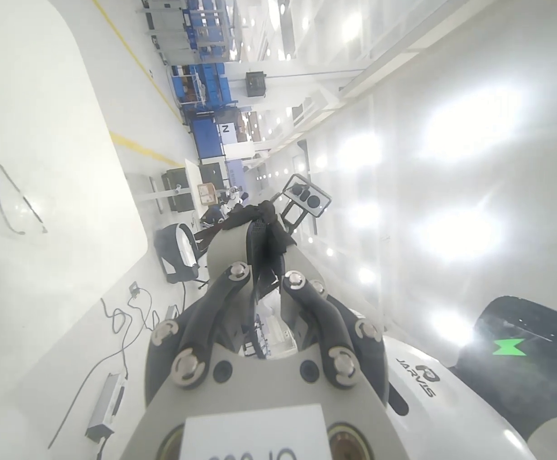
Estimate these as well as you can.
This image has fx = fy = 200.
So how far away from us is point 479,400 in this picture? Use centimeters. Roughly 35.6 cm.
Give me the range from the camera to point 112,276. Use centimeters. Roughly 44.1 cm.
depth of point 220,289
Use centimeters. Roughly 8.6 cm.
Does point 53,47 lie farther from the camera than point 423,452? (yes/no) Yes.
